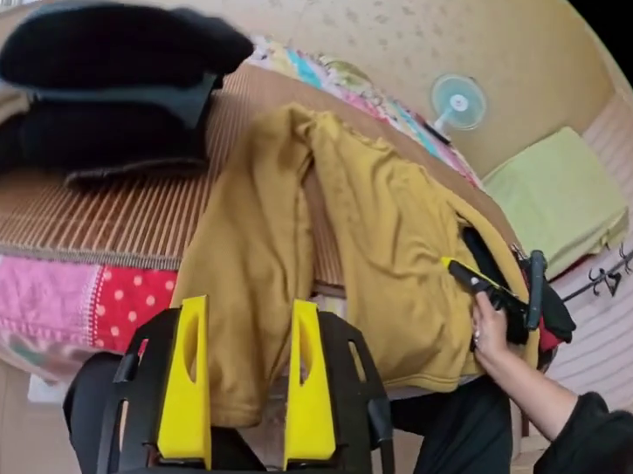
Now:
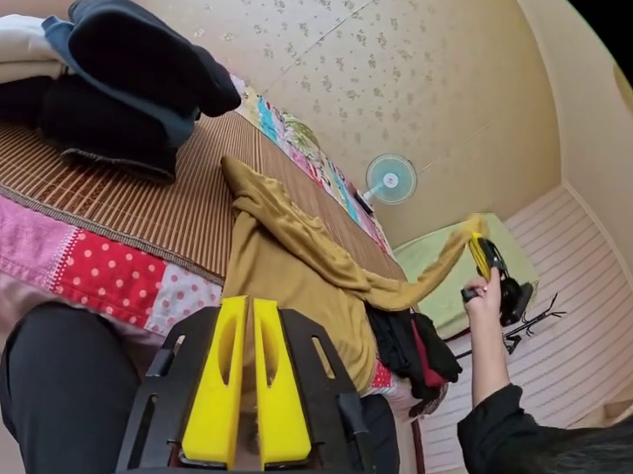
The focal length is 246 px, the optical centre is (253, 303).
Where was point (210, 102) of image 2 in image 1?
[216, 59]
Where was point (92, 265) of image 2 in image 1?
[127, 308]
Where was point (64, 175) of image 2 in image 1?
[76, 205]
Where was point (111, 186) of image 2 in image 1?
[133, 198]
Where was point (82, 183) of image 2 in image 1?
[98, 207]
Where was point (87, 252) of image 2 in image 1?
[118, 293]
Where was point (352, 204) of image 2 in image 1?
[426, 137]
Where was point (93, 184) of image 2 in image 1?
[112, 203]
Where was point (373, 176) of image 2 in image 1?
[439, 102]
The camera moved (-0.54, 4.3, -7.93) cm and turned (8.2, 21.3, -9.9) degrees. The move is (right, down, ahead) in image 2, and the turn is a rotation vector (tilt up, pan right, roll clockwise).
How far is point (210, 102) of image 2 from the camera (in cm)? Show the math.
In image 1: (216, 59)
Lens distortion: too large to triangulate
Estimated depth ~ 26.5 cm
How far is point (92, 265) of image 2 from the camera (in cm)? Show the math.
In image 1: (127, 308)
Lens distortion: too large to triangulate
Estimated depth ~ 22.1 cm
